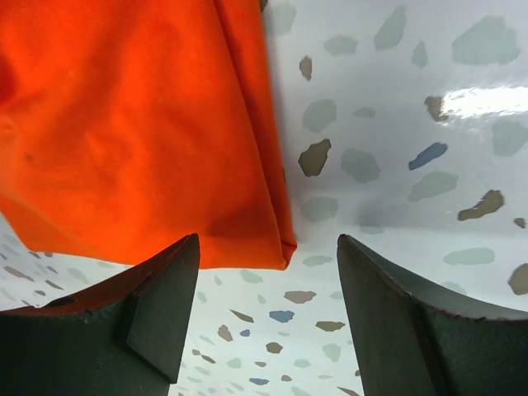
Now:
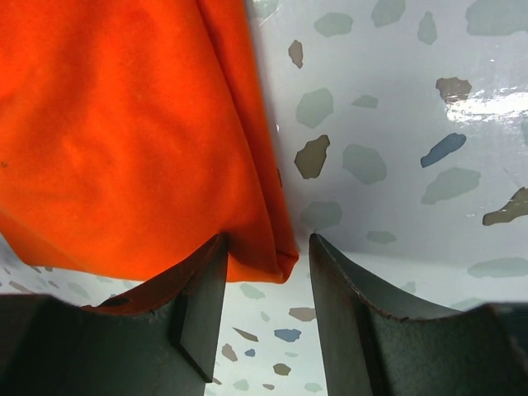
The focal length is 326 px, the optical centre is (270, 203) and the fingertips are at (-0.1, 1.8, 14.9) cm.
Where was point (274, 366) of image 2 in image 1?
[267, 345]
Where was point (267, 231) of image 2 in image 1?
[272, 223]
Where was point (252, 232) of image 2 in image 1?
[256, 223]
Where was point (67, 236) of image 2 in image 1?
[80, 223]
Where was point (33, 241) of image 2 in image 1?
[43, 227]
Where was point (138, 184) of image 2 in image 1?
[153, 178]
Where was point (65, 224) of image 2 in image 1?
[81, 213]
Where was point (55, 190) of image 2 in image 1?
[75, 182]
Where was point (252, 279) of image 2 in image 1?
[254, 266]
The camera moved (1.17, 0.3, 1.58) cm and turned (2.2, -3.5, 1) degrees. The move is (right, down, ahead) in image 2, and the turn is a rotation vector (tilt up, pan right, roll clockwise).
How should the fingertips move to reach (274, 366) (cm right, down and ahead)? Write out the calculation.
Same point in image 1: (267, 345)
Lens distortion: small
Corrected for the turn = (267, 345) rotated by (-2.2, 3.5, -1) degrees = (290, 360)
Parallax in x = 290 - 274 = 16 px
Pixels from centre = 290 - 270 = 20 px
Depth = (focal length * move right - pixels from centre * move ahead) / parallax = (326 * 1.17 - 20 * 1.58) / 16 = (381.42 - 31.6) / 16 = 349.82 / 16 = 21.9 cm
Right of the camera ≈ 0.2 cm
Down from the camera ≈ 11.2 cm
Offset = (right, down, depth) - fingertips = (0.2, 11.2, 21.9) - (-0.1, 1.8, 14.9) = (0.3, 9.4, 7.0) cm
Is that point where the fingertips would close? no
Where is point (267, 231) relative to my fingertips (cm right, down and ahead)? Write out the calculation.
Same point in image 1: (272, 223)
Lens distortion: small
Corrected for the turn = (272, 223) rotated by (-2.2, 3.5, -1) degrees = (292, 235)
Parallax in x = 292 - 267 = 25 px
Pixels from centre = 292 - 270 = 22 px
Depth = (focal length * move right - pixels from centre * move ahead) / parallax = (326 * 1.17 - 22 * 1.58) / 25 = (381.42 - 34.76) / 25 = 346.66 / 25 = 13.9 cm
Right of the camera = (x - centre x) * depth / focal length = (267 - 270) * 13.9 / 326 = -0.1 cm
Down from the camera = (y - centre y) * depth / focal length = (231 - 203) * 13.9 / 326 = 1.2 cm
Offset = (right, down, depth) - fingertips = (-0.1, 1.2, 13.9) - (-0.1, 1.8, 14.9) = (0.0, -0.6, -1.0) cm
Is that point where the fingertips would close? maybe
